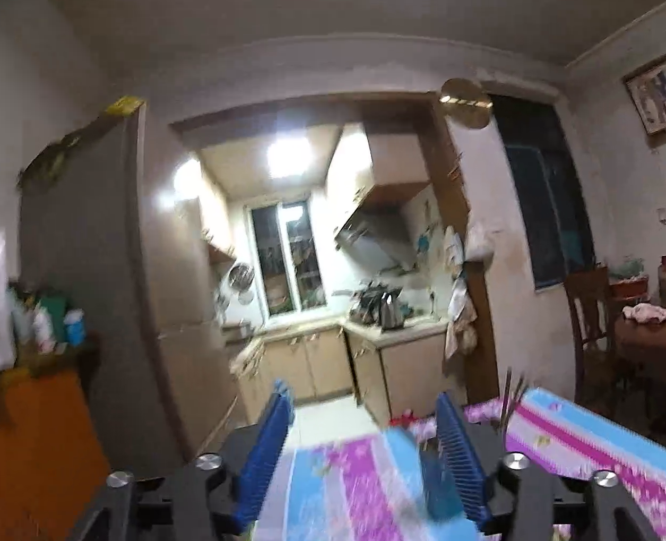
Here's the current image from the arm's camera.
How far do you reckon the point at (483, 186) is from the point at (341, 291) in feet? Return JSON. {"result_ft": 6.7}
At what distance from the camera does the point at (457, 136) appear in feet? Return JSON. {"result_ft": 5.4}
Is the point at (355, 414) more remote from the camera than the point at (287, 344)? Return JSON. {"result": false}
how far past the point at (451, 152) is the point at (341, 291), depth-wise
(Unit: feet) Return JSON. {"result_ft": 5.8}
